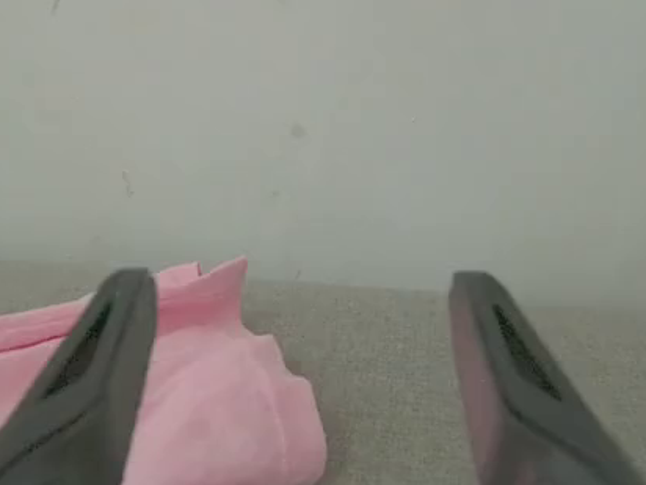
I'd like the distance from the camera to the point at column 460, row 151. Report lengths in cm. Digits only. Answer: 48.9
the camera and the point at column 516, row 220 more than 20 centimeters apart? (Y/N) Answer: Y
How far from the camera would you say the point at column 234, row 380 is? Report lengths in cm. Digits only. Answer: 29.1
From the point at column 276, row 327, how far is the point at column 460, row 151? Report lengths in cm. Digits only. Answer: 18.6
